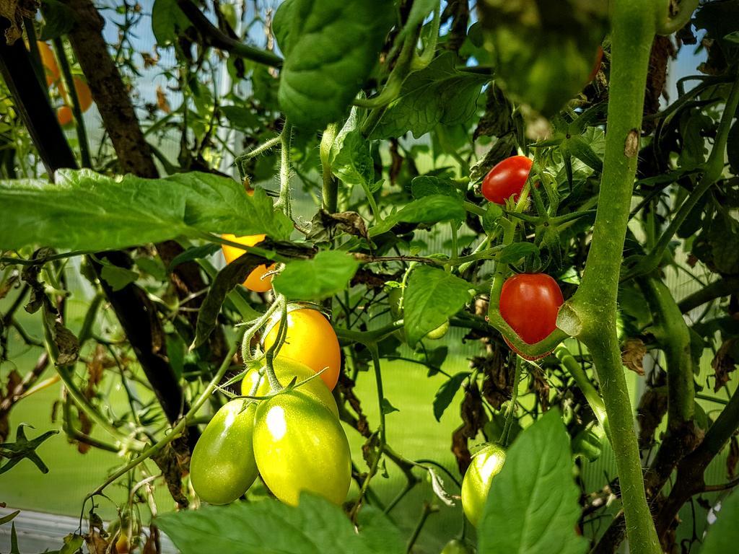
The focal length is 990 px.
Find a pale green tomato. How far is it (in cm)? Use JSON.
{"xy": [225, 454], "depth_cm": 45.4}
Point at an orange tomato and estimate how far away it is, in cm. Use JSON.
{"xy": [309, 343], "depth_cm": 51.0}
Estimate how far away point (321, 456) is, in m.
0.43
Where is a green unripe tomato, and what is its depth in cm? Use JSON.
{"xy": [301, 449], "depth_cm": 42.9}
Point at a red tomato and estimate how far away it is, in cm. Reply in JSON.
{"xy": [530, 305], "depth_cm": 48.8}
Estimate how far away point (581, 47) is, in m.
0.32
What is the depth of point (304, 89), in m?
0.34
